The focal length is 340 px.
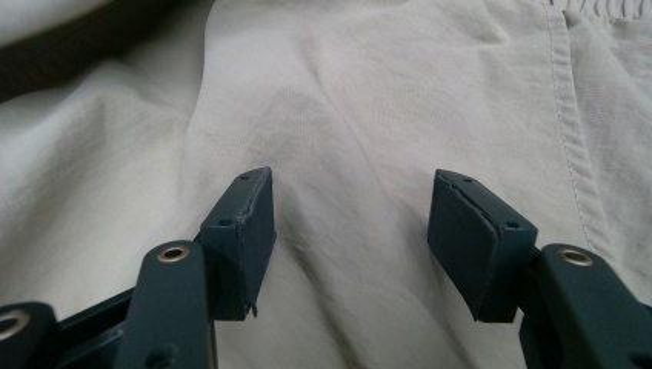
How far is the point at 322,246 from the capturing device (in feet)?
0.435

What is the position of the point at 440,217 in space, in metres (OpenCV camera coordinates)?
(0.034, 0.010, 0.099)

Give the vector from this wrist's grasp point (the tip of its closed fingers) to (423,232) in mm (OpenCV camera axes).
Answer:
(29, 12, 15)

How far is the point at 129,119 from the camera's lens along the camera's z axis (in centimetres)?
16.1

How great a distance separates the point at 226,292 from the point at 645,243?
153 millimetres

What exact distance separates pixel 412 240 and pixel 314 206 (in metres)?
0.041

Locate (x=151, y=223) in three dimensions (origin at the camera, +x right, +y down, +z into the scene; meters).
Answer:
(-0.074, 0.017, 0.142)

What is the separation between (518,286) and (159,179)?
14.5cm

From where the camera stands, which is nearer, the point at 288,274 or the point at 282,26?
the point at 288,274

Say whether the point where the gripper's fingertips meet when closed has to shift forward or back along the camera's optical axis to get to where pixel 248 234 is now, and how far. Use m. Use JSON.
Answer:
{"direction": "back", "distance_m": 0.035}

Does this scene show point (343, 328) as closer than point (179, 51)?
Yes

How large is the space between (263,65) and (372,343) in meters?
0.135

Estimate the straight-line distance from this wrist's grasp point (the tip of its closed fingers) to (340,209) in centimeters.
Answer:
2.6

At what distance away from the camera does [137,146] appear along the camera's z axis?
15.8cm

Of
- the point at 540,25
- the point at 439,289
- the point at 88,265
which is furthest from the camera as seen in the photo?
the point at 540,25

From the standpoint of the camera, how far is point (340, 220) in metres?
0.136

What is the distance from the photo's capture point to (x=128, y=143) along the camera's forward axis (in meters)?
0.157

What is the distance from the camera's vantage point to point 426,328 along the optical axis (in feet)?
0.402

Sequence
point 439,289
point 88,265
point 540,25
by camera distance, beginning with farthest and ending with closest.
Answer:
point 540,25, point 88,265, point 439,289

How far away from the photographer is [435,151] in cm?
15.2

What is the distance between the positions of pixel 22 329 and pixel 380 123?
140mm

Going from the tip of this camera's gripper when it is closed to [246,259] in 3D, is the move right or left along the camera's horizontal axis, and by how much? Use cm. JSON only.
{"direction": "left", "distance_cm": 2.7}

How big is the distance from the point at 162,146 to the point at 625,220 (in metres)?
0.202

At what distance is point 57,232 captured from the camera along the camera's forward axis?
0.457 feet

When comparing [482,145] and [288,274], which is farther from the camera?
[482,145]

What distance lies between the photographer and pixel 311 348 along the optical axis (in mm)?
121

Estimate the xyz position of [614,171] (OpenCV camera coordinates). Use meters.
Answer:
(0.123, -0.005, 0.141)
